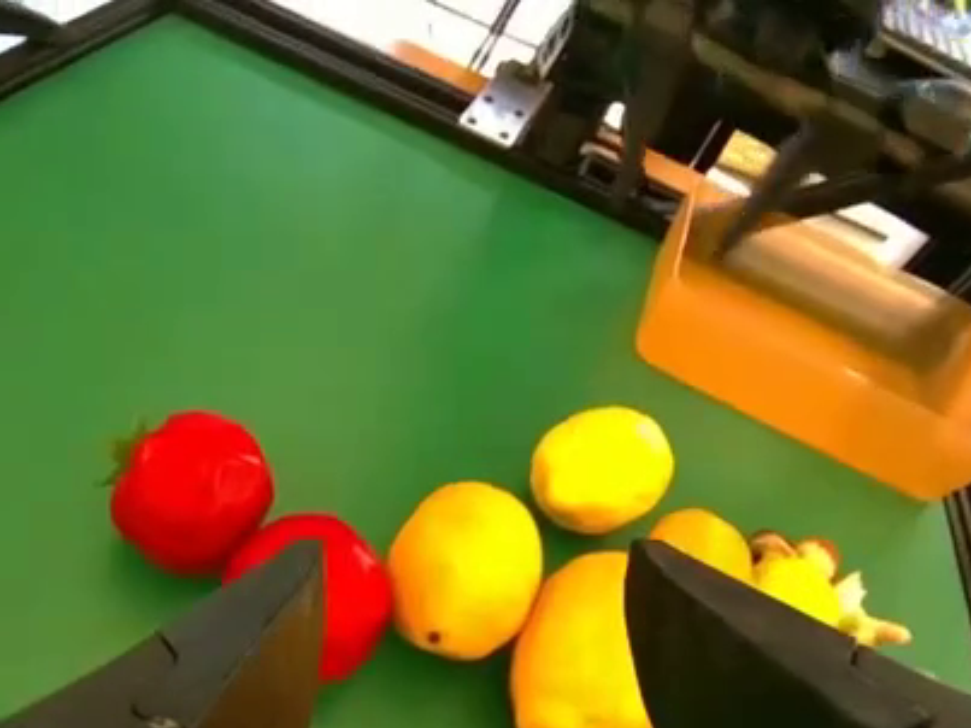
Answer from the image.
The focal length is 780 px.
In image terms, which way, right or left, should the gripper shift to go from the red strawberry @ [191, 497] over to the fruit @ [603, 461]?
A. left
B. right
-> B
If a person described the red strawberry @ [191, 497] as being to the left of the fruit @ [603, 461] here, did they get it right?
A. yes
B. no
-> A
